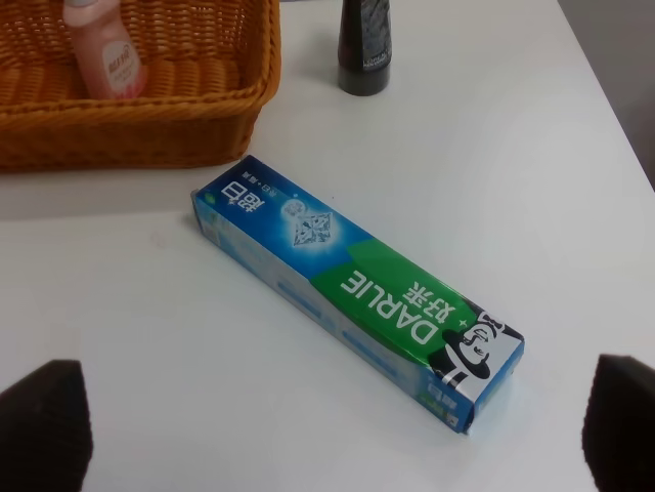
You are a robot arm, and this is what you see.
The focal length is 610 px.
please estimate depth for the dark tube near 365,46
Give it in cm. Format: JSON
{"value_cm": 51.5}
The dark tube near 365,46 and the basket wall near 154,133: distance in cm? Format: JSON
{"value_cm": 19.0}
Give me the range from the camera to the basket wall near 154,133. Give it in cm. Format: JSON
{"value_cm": 45.2}
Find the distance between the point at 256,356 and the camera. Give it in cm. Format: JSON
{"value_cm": 40.7}
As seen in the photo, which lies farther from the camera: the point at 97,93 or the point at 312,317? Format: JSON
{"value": "point at 97,93"}
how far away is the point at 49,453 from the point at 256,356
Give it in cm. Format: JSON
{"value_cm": 31.2}
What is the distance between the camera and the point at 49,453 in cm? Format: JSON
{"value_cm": 9.8}
